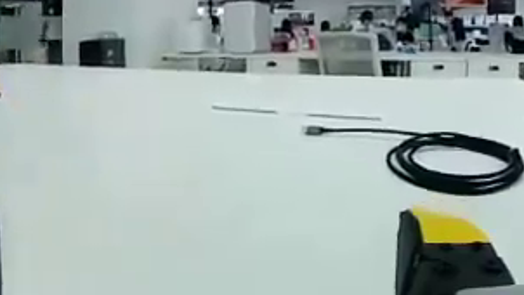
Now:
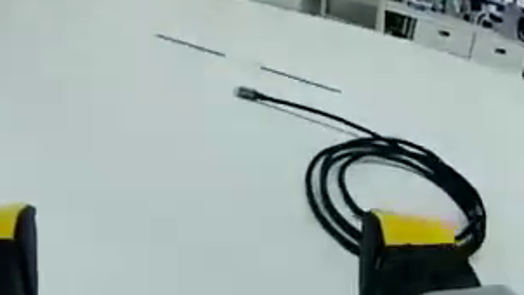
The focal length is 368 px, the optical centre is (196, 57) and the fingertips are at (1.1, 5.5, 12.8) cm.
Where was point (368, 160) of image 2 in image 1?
[424, 148]
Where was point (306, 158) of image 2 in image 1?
[381, 161]
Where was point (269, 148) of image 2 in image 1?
[346, 168]
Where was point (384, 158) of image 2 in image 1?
[435, 146]
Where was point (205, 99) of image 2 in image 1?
[274, 146]
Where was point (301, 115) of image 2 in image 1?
[363, 136]
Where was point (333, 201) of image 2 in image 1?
[415, 173]
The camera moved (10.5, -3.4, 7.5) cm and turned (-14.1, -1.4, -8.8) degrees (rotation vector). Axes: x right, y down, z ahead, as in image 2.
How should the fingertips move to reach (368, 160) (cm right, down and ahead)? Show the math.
Same point in image 1: (424, 148)
Lens distortion: too large to triangulate
Depth by eye ≈ 28.3 cm
Right of the camera ≈ 14.8 cm
Down from the camera ≈ 8.9 cm
From the fingertips = (right, down, depth) - fingertips = (14.8, 8.9, 28.3) - (1.1, 5.5, 12.8) = (13.7, 3.4, 15.5) cm
Between the fingers? no
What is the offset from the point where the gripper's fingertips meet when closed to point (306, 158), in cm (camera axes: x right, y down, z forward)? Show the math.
Same point in image 1: (381, 161)
Lens distortion: too large to triangulate
Depth by eye ≈ 28.1 cm
Right of the camera ≈ 8.9 cm
Down from the camera ≈ 8.3 cm
From the fingertips = (right, down, depth) - fingertips = (8.9, 8.3, 28.1) - (1.1, 5.5, 12.8) = (7.8, 2.8, 15.3) cm
Between the fingers? no
